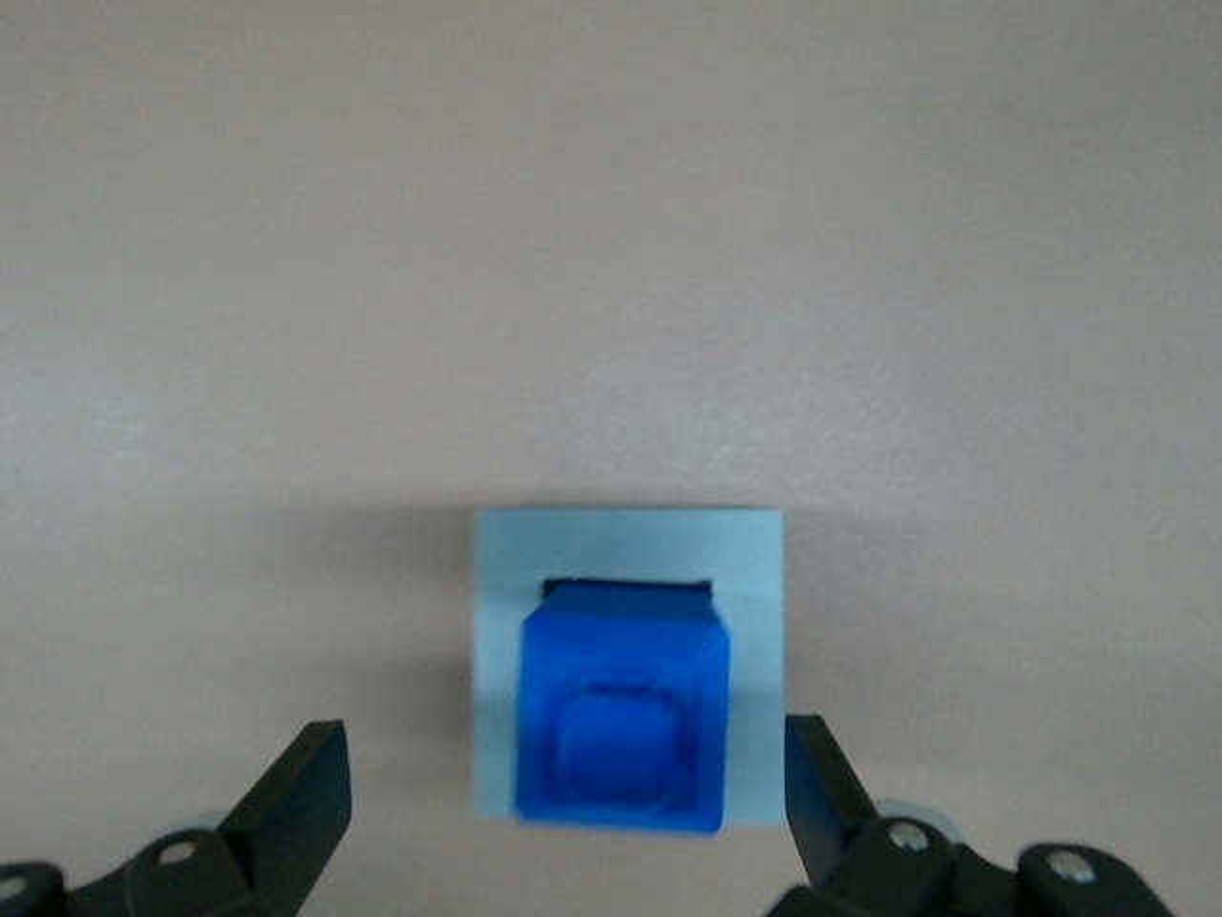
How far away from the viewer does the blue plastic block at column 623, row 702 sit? Close to 15.6 cm.
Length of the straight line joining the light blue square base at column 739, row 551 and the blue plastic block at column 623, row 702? About 7.7 cm.
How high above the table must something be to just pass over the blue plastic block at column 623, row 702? It reaches 14.0 cm.
